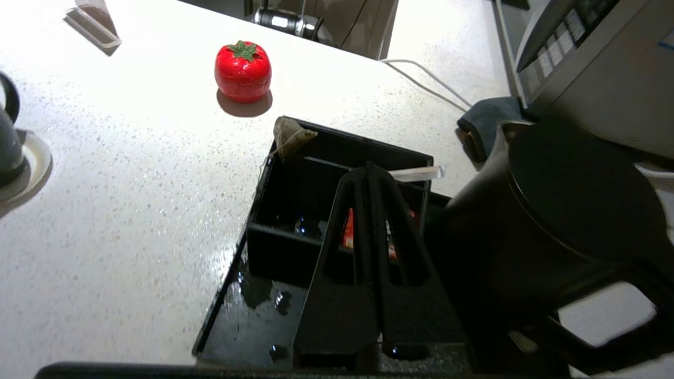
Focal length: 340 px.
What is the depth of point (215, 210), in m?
0.37
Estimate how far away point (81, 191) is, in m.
0.36
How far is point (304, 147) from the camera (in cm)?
34.6
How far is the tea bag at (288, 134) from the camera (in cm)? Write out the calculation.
Physical size ≈ 3.4 cm
Endpoints: (276, 120), (300, 147)
Size in pixels = √((300 - 276)² + (147 - 120)²) = 36 px
Distance from the camera = focal length × physical size / size in pixels = 340 × 3.4 / 36 = 32.1 cm
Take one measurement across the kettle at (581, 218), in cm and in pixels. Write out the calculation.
Physical size ≈ 18.2 cm
Endpoints: (527, 338), (614, 147)
Size in pixels = √((614 - 527)² + (338 - 147)²) = 210 px
